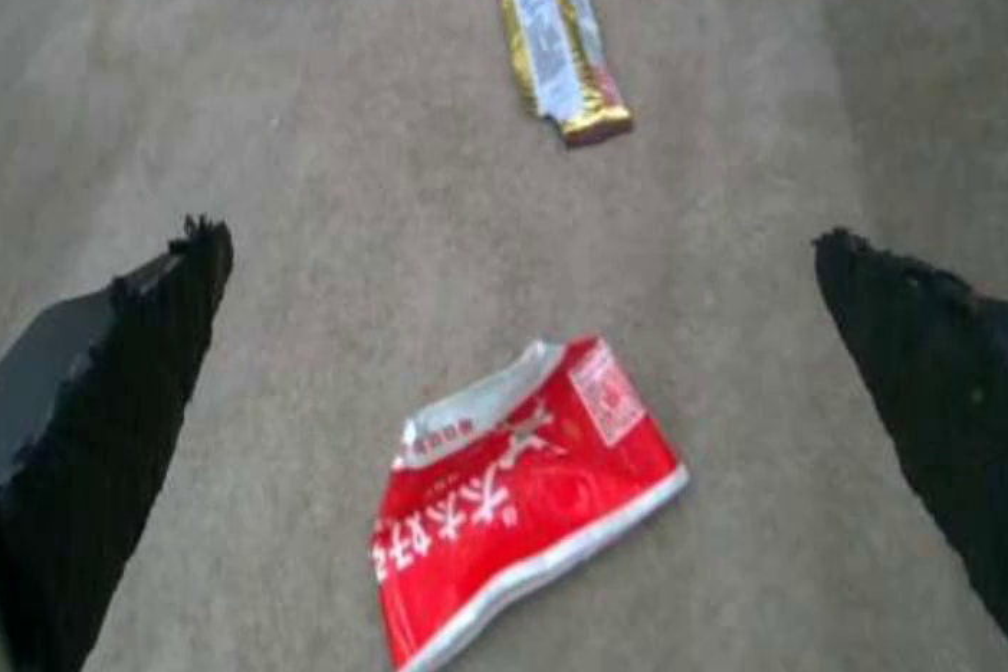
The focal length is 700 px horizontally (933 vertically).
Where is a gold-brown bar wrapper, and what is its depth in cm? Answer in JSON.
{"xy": [562, 75], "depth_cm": 52.0}
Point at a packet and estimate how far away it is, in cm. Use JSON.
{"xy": [534, 466], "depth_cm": 36.6}
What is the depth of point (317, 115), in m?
0.587
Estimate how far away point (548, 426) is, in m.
0.369
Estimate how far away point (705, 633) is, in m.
0.325
